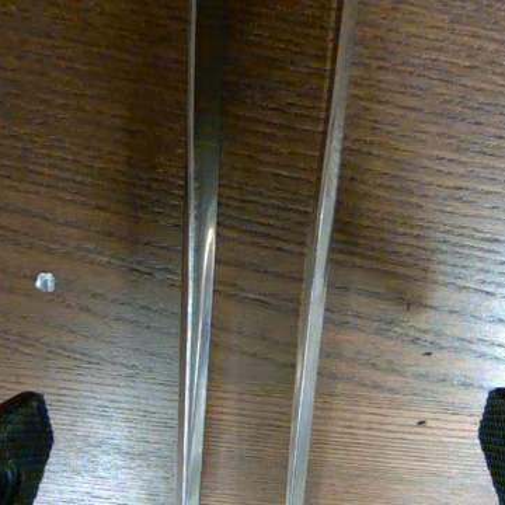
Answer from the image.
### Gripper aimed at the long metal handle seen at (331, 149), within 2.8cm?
no

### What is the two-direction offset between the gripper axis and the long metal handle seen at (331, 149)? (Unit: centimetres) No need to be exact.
It's 1cm to the right and 5cm up in the gripper's frame.

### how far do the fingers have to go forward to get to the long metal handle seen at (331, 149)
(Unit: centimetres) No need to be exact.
Something like 2cm.

